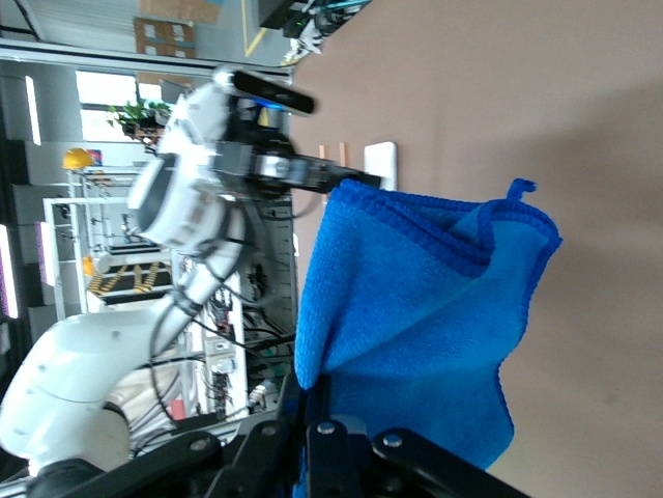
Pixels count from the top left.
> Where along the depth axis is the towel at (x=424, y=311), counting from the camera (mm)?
140 mm
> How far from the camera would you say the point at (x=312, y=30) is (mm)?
1080 mm
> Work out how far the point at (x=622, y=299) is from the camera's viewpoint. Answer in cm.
46.5 cm
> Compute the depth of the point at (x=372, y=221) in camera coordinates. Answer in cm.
13.5 cm
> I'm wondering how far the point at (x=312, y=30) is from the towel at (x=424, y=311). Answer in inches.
44.4 in
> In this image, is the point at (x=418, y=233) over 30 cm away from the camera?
no
